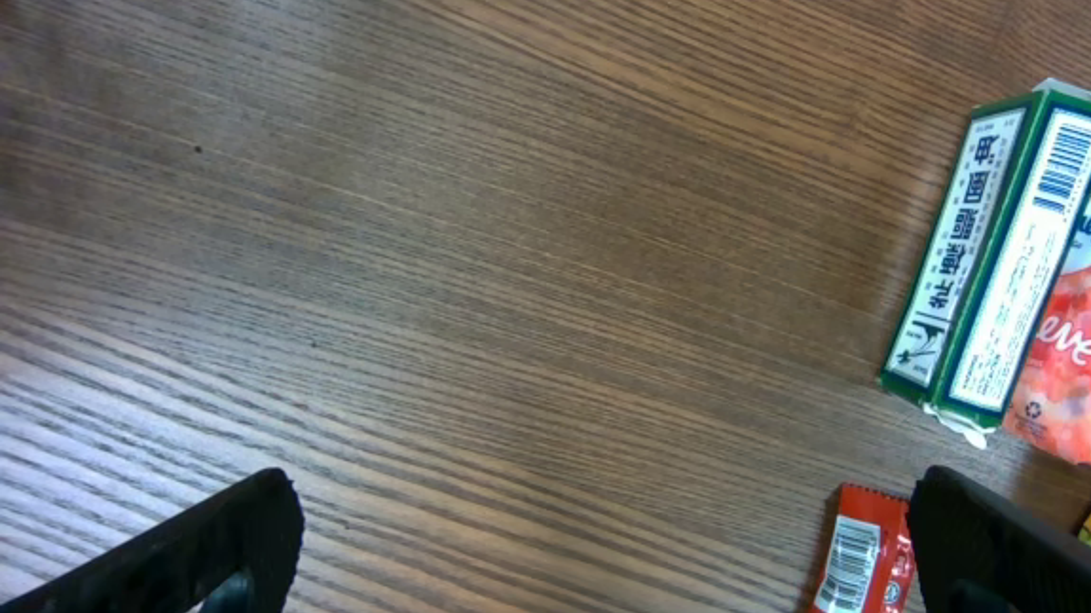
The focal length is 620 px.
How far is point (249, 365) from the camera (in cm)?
18.6
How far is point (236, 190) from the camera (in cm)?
18.0
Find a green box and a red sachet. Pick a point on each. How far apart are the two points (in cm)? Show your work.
Green box: at (1038, 133), depth ≈ 16.6 cm
Red sachet: at (869, 560), depth ≈ 20.3 cm
Offset in the image plane ≈ 13.6 cm
Depth offset = 20.3 − 16.6 = 3.7 cm
Straight-line distance = √(offset in the image plane² + depth offset²) = √(13.6² + 3.7²) = 14.1 cm
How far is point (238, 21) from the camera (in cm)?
17.5
